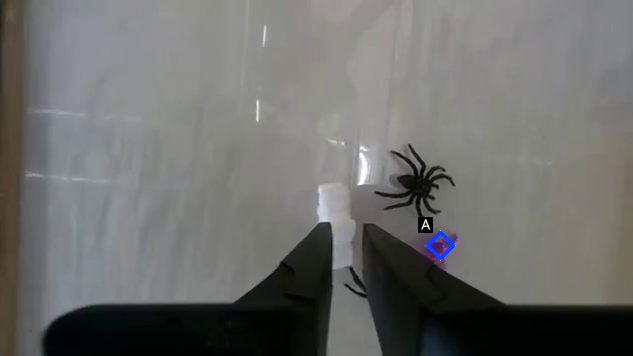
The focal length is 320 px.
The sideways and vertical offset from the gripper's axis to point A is 1.7 inches to the right and 0.8 inches down.
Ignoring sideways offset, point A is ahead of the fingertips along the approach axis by 1.1 inches.
